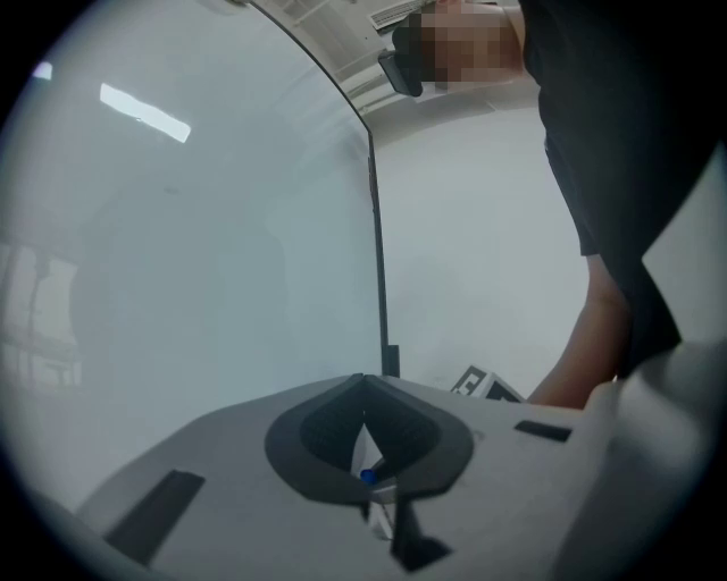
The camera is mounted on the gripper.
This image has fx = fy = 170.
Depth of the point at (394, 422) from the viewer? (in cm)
7.1 cm
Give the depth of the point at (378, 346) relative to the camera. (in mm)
244 mm
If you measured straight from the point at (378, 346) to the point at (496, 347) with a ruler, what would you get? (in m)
0.626 m
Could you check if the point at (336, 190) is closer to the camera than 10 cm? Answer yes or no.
no
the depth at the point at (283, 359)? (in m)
0.117 m
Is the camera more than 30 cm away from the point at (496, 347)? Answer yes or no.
yes
